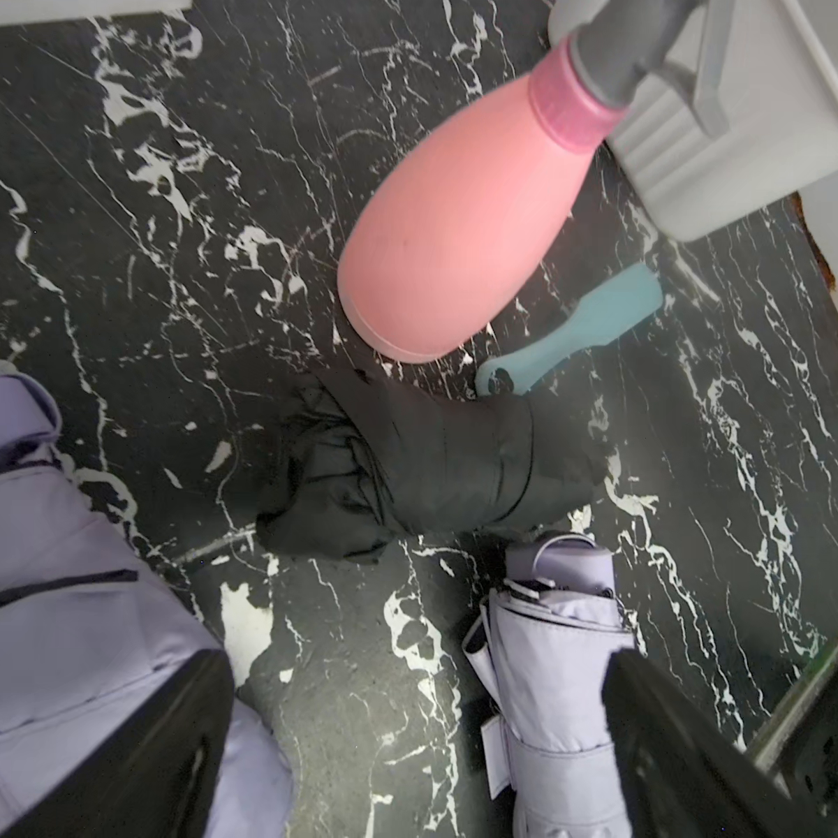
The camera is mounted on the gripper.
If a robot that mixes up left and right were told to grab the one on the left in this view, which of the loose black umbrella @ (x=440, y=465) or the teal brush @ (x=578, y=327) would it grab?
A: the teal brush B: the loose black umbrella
A
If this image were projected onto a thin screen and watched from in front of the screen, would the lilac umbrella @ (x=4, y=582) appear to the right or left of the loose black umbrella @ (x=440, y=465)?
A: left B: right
A
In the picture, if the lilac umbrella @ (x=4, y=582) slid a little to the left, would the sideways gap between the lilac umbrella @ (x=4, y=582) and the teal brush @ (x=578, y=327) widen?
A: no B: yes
B
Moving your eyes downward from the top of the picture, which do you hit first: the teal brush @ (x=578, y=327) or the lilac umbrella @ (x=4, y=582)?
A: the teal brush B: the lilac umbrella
A
